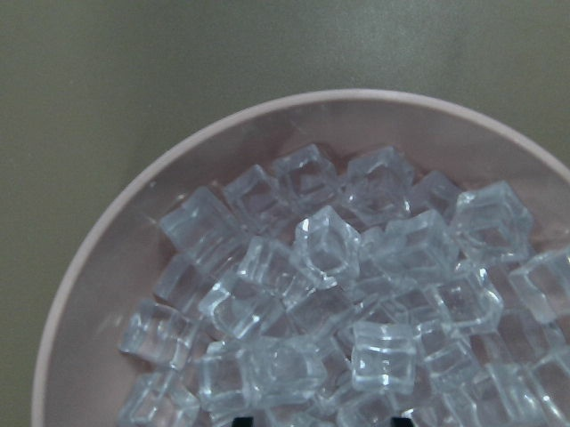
- What distance separates point (397, 63) from the camera?
- Approximately 234 millimeters
- What is the depth separation between point (519, 361) and point (355, 64), the farther of the two?
- Approximately 74 millimeters
- Depth estimate for point (8, 375), please.
- Approximately 219 millimeters
- Give the depth of point (169, 141) relative to the camera.
- Approximately 228 millimeters
